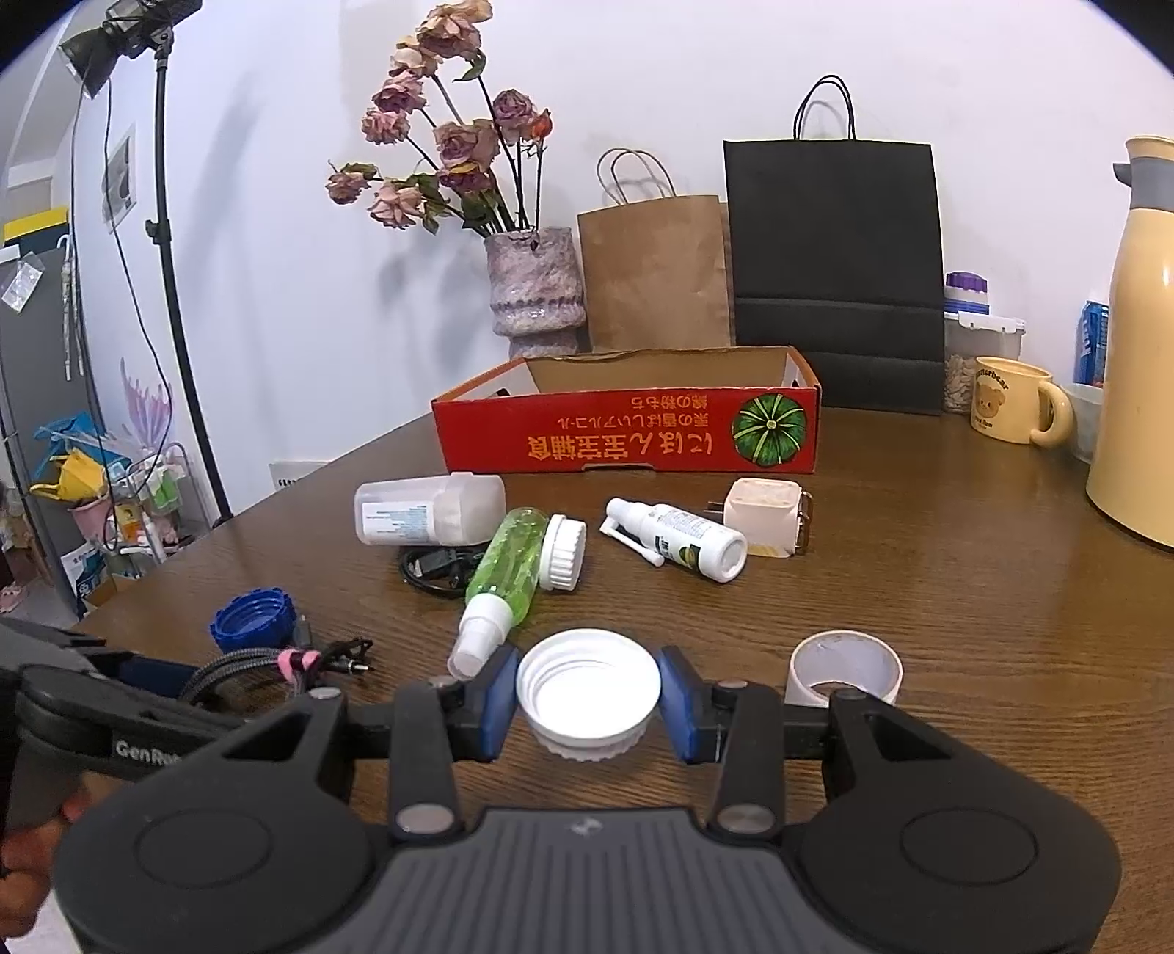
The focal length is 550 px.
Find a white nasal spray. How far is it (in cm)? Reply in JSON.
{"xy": [679, 539], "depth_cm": 29.5}
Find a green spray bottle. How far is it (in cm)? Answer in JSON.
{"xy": [506, 572], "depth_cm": 27.1}
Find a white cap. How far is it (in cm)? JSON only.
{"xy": [587, 690], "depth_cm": 13.1}
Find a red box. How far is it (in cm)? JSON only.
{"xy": [631, 433], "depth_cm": 43.4}
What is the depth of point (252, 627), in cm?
25.2
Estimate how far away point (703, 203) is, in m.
0.601
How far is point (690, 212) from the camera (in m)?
0.609
